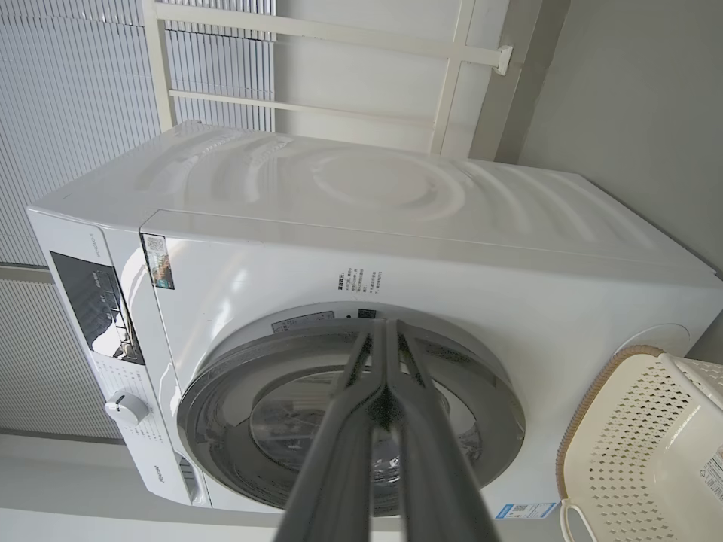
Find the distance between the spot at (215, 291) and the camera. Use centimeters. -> approximately 41.1 centimeters
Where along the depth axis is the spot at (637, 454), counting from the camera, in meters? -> approximately 0.515 meters
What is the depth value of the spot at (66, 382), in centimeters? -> approximately 147.2 centimeters
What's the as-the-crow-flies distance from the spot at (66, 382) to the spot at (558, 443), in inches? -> approximately 69.1 inches
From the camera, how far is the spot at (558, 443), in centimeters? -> approximately 57.3 centimeters
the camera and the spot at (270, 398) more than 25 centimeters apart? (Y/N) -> Y
